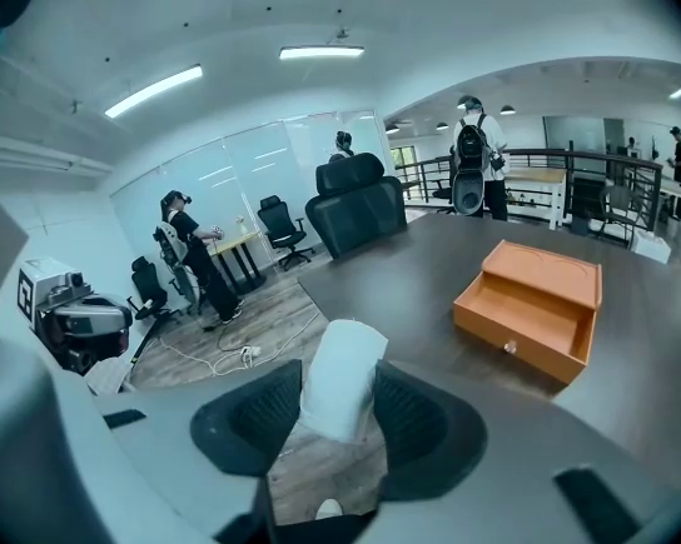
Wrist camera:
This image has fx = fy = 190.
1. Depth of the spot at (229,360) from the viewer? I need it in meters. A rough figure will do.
1.46
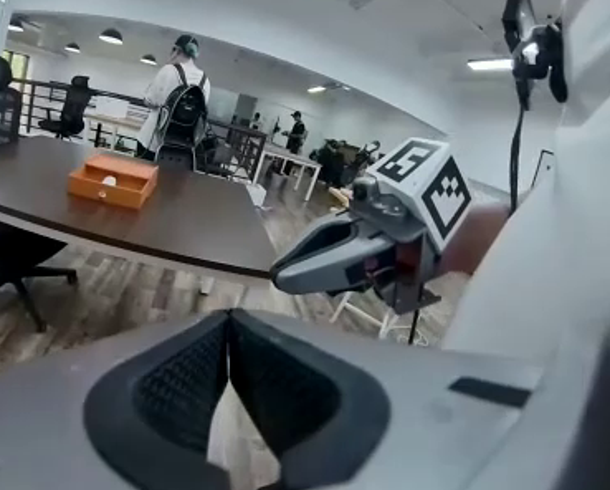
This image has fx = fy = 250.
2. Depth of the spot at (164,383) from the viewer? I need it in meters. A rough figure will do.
0.07
